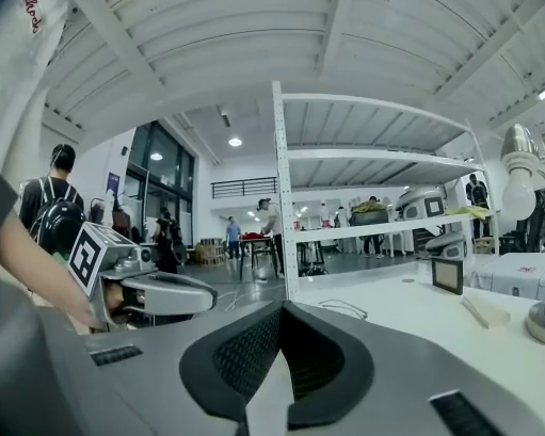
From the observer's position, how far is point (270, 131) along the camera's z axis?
552.1cm

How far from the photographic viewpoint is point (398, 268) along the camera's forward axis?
111.7 cm

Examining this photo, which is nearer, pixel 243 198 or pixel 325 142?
pixel 325 142

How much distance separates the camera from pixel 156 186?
4300 millimetres

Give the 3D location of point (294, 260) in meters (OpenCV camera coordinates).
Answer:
(0.102, 0.197, 0.720)

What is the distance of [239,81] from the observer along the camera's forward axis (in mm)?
1449

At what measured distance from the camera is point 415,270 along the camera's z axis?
3.133 ft

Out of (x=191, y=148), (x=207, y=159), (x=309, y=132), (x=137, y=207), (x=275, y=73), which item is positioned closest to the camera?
(x=309, y=132)

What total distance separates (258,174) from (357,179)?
18.023 ft

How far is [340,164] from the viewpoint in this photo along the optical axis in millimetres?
940

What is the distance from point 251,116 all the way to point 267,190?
2.729m

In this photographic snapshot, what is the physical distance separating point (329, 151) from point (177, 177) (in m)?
6.056

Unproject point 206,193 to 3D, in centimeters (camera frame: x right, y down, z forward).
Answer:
(-265.2, -97.8, 622.7)

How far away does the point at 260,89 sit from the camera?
1.512 metres

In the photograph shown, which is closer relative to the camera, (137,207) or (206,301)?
(206,301)

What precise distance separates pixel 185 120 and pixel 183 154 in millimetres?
1564

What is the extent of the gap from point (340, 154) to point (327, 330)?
0.881 m

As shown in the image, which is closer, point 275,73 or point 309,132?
point 309,132

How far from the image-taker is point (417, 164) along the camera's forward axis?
851 millimetres

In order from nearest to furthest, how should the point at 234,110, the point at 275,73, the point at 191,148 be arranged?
the point at 275,73 → the point at 234,110 → the point at 191,148

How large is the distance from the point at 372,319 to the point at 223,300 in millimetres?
1864

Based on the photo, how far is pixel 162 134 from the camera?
4.527 metres

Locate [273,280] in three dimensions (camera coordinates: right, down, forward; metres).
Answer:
(0.010, 1.056, 2.598)
